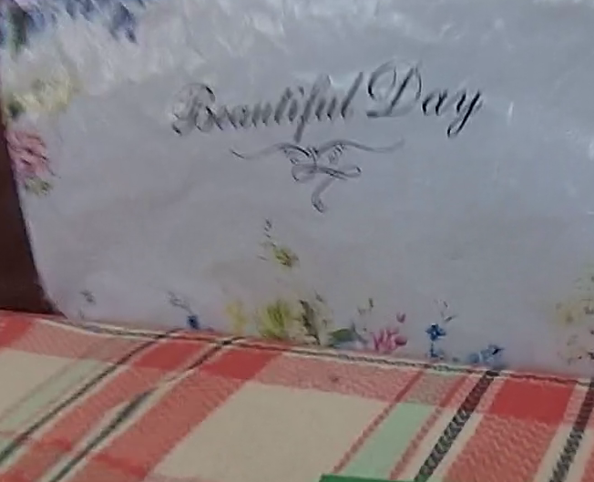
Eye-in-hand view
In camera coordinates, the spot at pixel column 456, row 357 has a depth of 335 mm.
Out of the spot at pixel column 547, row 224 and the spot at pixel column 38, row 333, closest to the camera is the spot at pixel column 547, row 224.
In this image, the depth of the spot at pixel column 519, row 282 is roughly 307 mm.
